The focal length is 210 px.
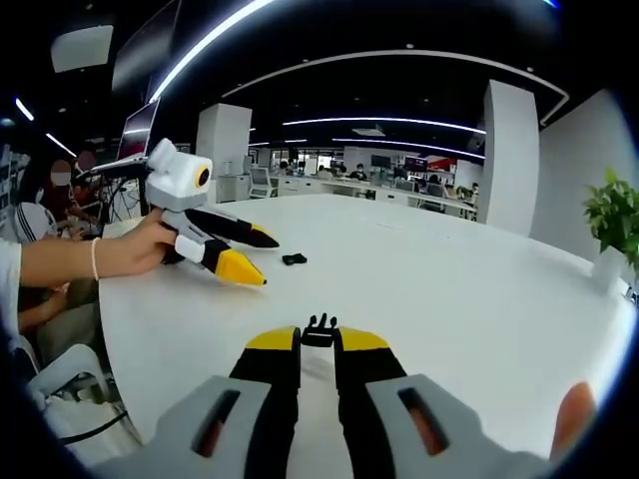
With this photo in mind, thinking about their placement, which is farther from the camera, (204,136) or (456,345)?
(204,136)

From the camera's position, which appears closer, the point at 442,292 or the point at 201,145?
the point at 442,292

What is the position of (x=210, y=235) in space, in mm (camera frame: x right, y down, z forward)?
(-115, -1, 200)

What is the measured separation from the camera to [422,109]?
314.4 cm

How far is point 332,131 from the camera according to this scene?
4.84 m

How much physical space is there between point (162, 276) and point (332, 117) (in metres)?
4.95

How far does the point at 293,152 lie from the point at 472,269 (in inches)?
209.17

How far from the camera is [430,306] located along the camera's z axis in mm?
196

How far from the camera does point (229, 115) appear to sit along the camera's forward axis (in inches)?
143.34

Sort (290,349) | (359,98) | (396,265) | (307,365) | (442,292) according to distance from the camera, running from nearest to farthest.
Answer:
(290,349) < (307,365) < (442,292) < (396,265) < (359,98)

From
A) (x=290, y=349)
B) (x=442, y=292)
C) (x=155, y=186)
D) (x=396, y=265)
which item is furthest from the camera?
(x=396, y=265)

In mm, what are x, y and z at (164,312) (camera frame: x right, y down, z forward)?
(-136, 67, 137)

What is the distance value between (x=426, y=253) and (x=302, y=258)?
0.771 ft

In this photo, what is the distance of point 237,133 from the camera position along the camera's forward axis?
3.88 meters

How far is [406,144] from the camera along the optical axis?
14.863 ft

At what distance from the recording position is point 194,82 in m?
2.56

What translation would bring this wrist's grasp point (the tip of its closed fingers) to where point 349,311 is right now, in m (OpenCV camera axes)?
(0.017, 0.013, 0.052)

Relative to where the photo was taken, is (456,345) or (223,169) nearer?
(456,345)

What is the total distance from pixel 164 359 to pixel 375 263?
273mm

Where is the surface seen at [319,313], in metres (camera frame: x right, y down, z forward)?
(0.001, 0.067, 0.172)

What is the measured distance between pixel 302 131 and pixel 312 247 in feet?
17.68

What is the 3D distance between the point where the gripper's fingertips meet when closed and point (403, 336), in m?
0.07

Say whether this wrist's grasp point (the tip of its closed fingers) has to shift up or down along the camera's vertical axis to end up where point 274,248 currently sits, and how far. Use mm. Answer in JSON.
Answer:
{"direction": "up", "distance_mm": 37}

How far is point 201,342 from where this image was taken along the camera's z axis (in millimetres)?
121

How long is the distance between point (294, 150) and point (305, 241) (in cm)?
522.6

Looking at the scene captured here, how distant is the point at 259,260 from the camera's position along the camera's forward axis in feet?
0.86

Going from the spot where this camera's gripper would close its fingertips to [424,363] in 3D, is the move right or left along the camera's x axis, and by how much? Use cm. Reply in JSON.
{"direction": "right", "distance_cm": 7.0}
